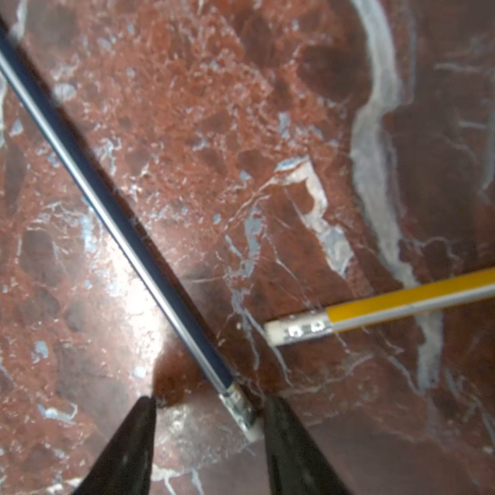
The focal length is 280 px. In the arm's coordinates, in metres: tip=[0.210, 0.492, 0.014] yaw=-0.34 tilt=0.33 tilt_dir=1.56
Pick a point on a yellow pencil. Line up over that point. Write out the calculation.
Yellow pencil: pixel (304, 328)
Where the gripper would land: (211, 400)
Gap right in the image ~ 0.029 m
Gap up in the image ~ 0.029 m
Image right, in the arm's axes = (cos(yaw), sin(yaw)) = (cos(-0.34), sin(-0.34)) = (0.943, -0.333)
Image up, in the arm's axes = (-sin(yaw), cos(yaw)) = (0.333, 0.943)
Move = gap right * image right + gap up * image up = 0.029 * (0.943, -0.333) + 0.029 * (0.333, 0.943) = (0.037, 0.018) m
New position = tip + move = (0.210, 0.492) + (0.037, 0.018) = (0.247, 0.510) m
Length of the move = sqrt(0.037**2 + 0.018**2) = 0.041 m
Lined up already (within 0.02 m)? 0.041 >= 0.02, so no
